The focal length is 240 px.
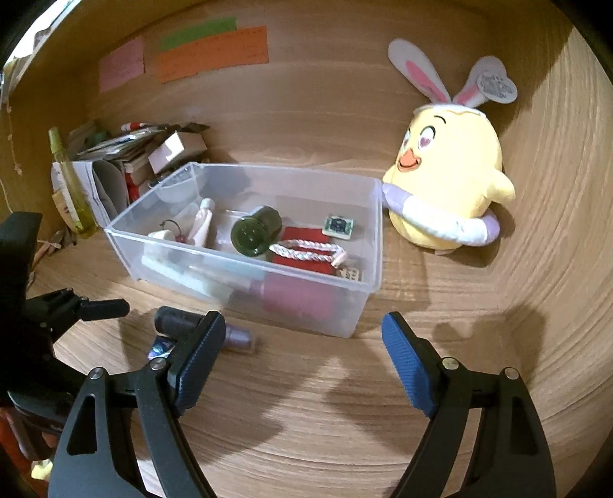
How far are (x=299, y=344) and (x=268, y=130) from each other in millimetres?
305

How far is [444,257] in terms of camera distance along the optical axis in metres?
0.26

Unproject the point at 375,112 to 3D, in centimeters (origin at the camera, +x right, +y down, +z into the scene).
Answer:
(10.5, -20.2, 28.1)

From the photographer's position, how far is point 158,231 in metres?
0.25

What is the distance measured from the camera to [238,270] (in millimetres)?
158

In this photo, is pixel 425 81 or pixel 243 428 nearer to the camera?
pixel 243 428

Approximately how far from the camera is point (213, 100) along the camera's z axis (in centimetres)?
30.0

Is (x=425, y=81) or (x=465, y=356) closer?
(x=465, y=356)

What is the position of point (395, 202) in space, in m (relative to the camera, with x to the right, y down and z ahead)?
(0.091, -0.050, 0.211)

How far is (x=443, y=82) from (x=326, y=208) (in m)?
0.25

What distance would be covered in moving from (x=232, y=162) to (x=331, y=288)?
0.32 m

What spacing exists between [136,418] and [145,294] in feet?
0.45

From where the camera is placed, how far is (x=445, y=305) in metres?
0.20

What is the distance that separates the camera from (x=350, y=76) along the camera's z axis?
0.829ft

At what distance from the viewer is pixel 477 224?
0.571ft

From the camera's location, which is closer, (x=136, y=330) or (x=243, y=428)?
(x=243, y=428)

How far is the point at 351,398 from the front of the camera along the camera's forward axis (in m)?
0.15
